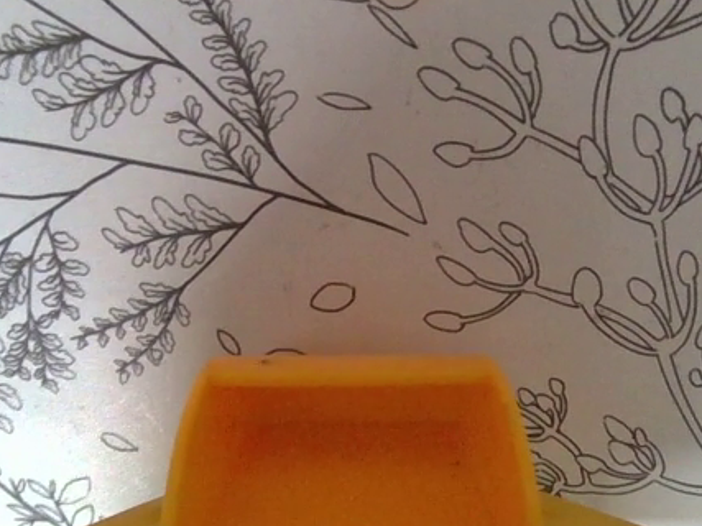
- How far away does the spot at pixel (43,457) sit from the point where this was shot?
- Its depth is about 0.096 metres.
- What's the straight distance from the spot at pixel (43,457) over to the spot at pixel (600,304)?
- Roughly 0.085 metres in a straight line.
- For this image, determine the depth of the spot at pixel (321,518).
- Its depth is about 0.069 metres.
